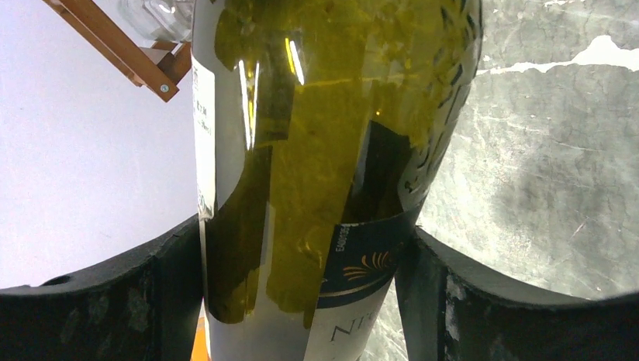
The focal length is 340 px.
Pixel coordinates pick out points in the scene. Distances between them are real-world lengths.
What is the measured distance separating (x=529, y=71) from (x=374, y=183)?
7.99 inches

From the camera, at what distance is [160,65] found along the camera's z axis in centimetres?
33.0

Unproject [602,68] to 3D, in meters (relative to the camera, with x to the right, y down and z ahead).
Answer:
(0.162, -0.064, 0.190)

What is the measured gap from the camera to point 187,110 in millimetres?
608

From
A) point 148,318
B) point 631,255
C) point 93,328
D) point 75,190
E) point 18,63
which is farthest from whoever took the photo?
point 75,190

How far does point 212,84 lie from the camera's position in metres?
0.071

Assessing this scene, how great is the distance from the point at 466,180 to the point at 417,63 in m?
0.224

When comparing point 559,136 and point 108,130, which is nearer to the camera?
point 559,136

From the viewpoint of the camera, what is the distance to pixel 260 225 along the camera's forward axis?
0.082 meters

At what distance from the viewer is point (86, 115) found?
520 millimetres

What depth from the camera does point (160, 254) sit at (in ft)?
0.307

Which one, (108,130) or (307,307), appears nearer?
(307,307)

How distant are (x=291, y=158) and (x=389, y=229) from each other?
3.3cm

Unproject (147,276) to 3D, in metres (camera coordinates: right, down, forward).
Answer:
(-0.043, 0.024, 0.083)

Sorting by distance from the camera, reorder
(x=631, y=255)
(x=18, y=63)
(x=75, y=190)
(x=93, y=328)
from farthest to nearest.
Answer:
(x=75, y=190) > (x=18, y=63) > (x=631, y=255) > (x=93, y=328)

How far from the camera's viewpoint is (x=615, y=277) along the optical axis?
0.662ft

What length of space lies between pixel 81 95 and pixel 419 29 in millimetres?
602

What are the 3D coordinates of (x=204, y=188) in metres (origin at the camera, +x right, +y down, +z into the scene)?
(-0.030, 0.002, 0.088)

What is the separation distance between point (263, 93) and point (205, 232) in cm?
4.9

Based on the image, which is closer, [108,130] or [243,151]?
[243,151]

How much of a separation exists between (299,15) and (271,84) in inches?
0.54

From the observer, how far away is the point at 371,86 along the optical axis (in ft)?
0.217

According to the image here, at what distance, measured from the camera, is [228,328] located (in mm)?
105
